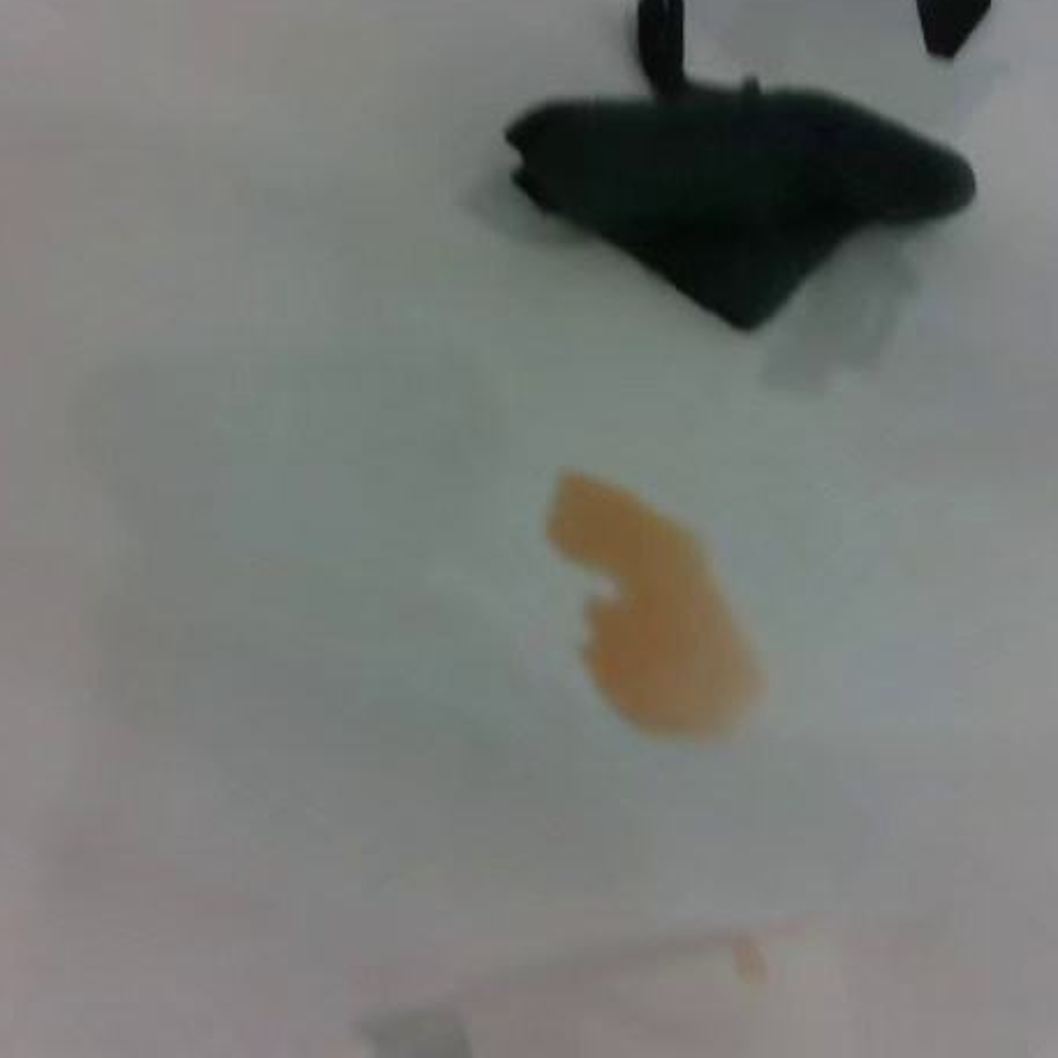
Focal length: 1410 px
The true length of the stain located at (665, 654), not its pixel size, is 7.9 cm.
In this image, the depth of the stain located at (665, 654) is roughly 34.5 cm.
